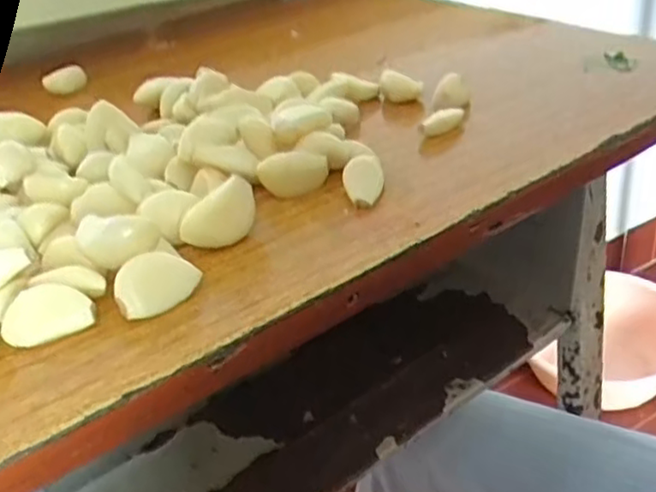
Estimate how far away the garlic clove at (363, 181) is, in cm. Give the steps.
Opposite edges: (363, 153), (363, 208)
True span ~ 2.1 cm
Apparent span = 208 - 153 = 55 px
Focal length ~ 680 px
Depth = focal length * true span / apparent span = 680 * 2.1 / 55 = 26.0 cm
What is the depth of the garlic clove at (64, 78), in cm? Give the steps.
Opposite edges: (43, 88), (86, 74)
True span ~ 2.7 cm
Apparent span = sqrt((86 - 43)**2 + (88 - 74)**2) = 45 px
Depth = focal length * true span / apparent span = 680 * 2.7 / 45 = 40.8 cm
